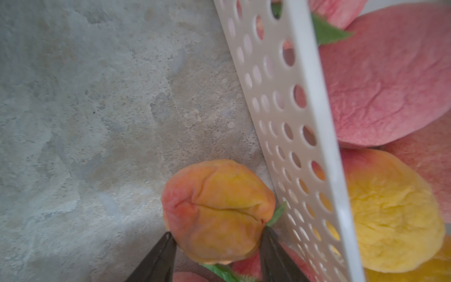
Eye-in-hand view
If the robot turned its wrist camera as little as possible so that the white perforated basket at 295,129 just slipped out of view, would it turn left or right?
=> left
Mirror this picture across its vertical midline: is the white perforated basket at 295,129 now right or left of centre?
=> left
